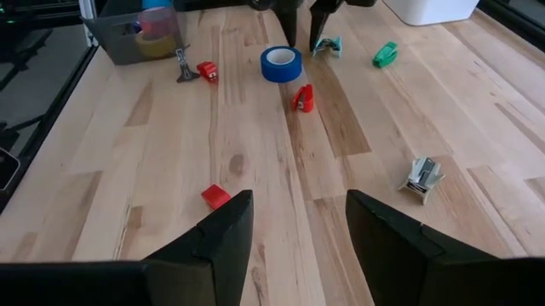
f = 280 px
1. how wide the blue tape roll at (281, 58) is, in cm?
About 5.8cm.
